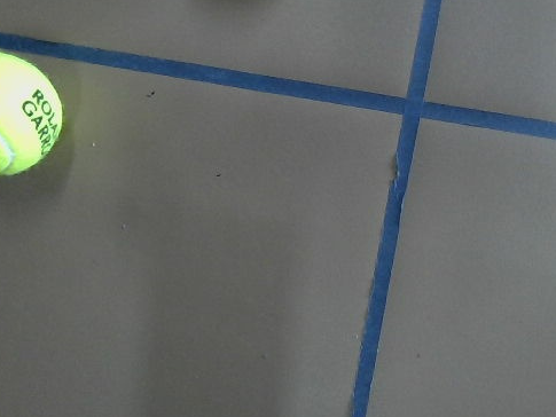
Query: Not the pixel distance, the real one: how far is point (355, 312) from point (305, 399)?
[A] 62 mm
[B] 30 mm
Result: [A] 62 mm
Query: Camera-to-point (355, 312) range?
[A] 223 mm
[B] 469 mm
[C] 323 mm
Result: [C] 323 mm
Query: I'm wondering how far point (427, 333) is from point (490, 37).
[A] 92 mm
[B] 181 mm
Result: [B] 181 mm
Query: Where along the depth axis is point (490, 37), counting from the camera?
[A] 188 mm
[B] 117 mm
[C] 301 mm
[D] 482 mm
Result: [C] 301 mm
